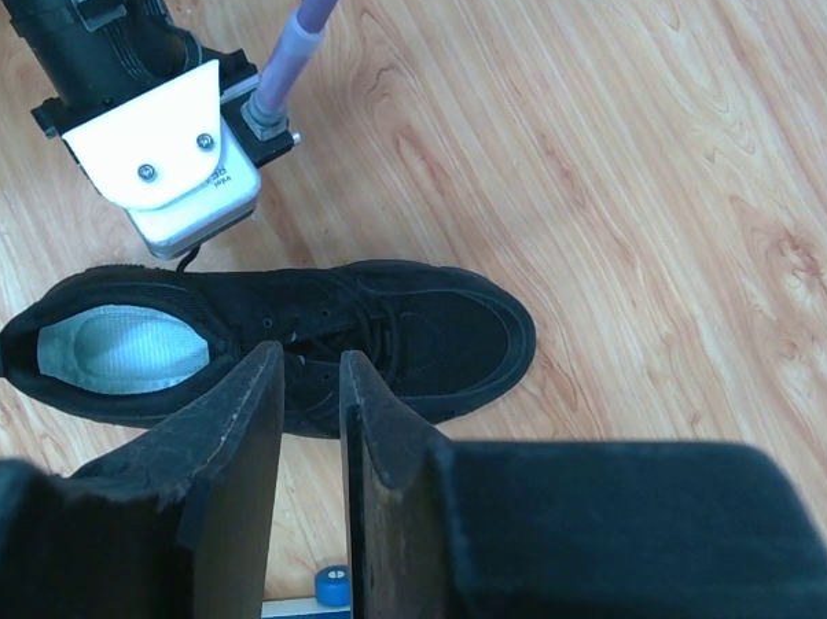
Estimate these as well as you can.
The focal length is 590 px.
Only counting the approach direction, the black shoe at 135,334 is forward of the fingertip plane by 9.8cm.
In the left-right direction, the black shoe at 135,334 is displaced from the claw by 9.9cm left.
